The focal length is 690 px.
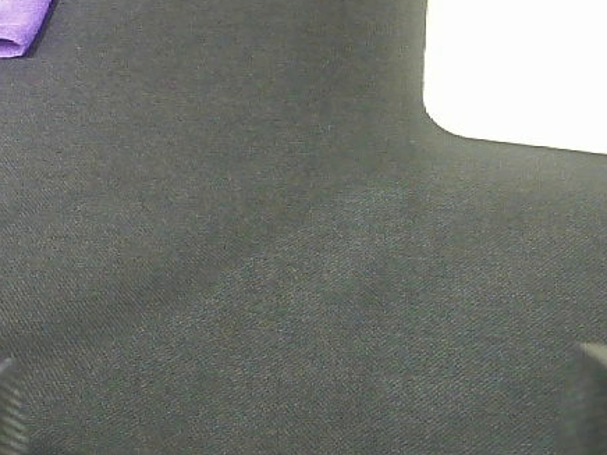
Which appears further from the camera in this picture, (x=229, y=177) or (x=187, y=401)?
(x=229, y=177)

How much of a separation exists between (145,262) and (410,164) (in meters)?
0.163

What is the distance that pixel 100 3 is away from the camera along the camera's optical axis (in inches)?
19.42

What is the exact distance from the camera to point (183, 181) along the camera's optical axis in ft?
1.342

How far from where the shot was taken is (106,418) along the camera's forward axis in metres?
0.334

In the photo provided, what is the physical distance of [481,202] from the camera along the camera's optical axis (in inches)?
15.70

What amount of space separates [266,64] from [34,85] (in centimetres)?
15.2

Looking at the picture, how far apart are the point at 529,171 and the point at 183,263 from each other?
0.207m

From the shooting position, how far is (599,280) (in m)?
0.371

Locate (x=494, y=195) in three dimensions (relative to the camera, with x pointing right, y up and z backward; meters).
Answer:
(0.109, 0.018, -0.402)

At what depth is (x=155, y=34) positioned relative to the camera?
18.75 inches

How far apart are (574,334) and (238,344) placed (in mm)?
169

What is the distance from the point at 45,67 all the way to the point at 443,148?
0.265 meters

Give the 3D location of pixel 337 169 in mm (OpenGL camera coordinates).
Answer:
(20, 35, -413)

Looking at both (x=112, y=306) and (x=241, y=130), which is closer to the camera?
(x=112, y=306)

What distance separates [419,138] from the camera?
425mm

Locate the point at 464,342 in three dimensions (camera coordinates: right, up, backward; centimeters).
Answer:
(8.1, -5.8, -35.3)

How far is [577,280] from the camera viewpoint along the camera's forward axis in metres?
0.372

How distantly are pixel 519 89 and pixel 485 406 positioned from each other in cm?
19.8

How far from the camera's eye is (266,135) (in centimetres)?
42.7
